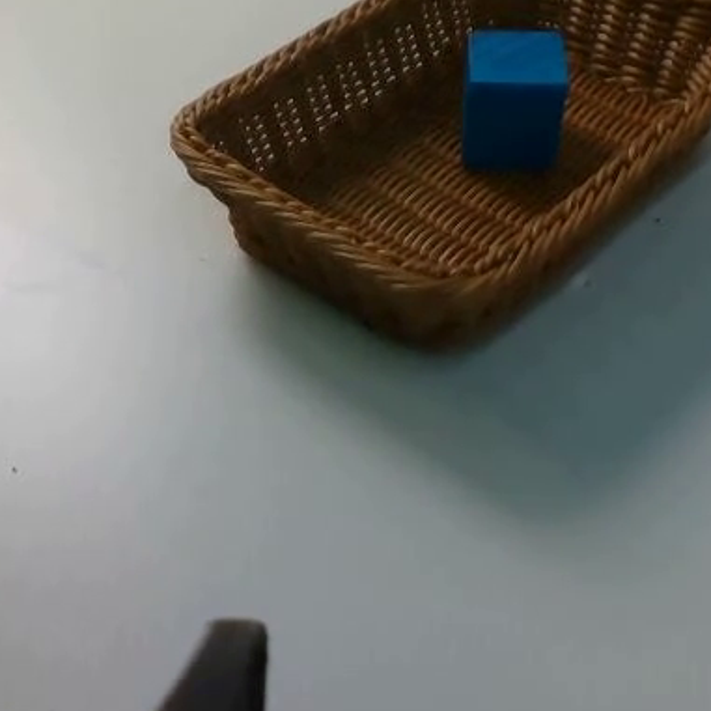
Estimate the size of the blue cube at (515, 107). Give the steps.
True size ≈ 7.3 cm
Opposite edges: (512, 168), (520, 30)
Size in pixels = sqrt((520 - 512)^2 + (168 - 30)^2) = 138 px
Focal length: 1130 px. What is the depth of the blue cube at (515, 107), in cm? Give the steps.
Distance from the camera = focal length * true size / size in pixels = 1130 * 7.3 / 138 = 59.8 cm
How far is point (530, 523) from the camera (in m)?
0.48
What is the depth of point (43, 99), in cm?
69.4
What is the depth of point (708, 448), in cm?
50.6
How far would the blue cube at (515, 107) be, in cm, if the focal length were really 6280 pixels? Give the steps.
Distance from the camera = focal length * true size / size in pixels = 6280 * 7.3 / 138 = 332.2 cm
